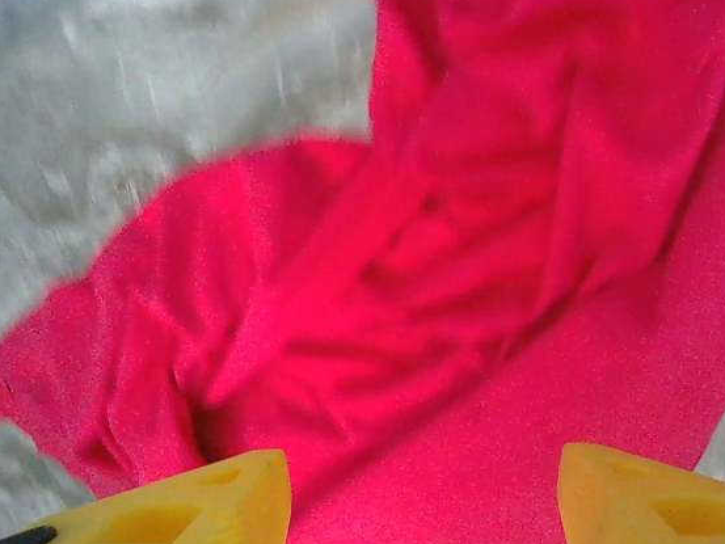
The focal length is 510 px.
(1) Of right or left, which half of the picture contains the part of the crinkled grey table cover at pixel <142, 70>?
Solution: Left
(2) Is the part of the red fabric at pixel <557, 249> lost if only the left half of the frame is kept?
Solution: Yes
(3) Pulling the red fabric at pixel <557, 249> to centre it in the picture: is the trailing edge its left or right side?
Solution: Right
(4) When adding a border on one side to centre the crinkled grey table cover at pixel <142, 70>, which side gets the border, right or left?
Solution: Left
